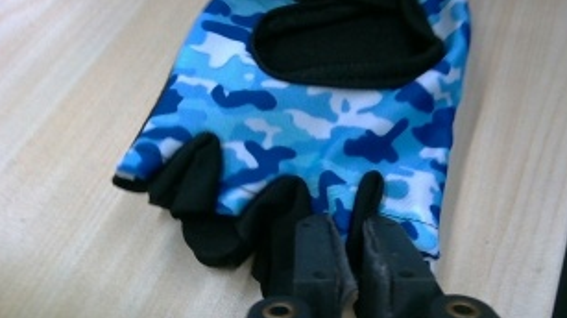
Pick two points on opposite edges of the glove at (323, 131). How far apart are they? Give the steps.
True size ~ 7.4 cm
Opposite edges: (143, 131), (451, 131)
Apparent size = 451 - 143 = 308 px
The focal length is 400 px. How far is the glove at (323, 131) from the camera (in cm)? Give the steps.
Distance = focal length * true size / apparent size = 400 * 7.4 / 308 = 9.6 cm
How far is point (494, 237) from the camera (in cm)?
12.1
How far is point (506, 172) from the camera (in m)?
0.129
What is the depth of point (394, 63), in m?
0.096
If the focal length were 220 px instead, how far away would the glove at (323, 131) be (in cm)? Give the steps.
Distance = focal length * true size / apparent size = 220 * 7.4 / 308 = 5.3 cm
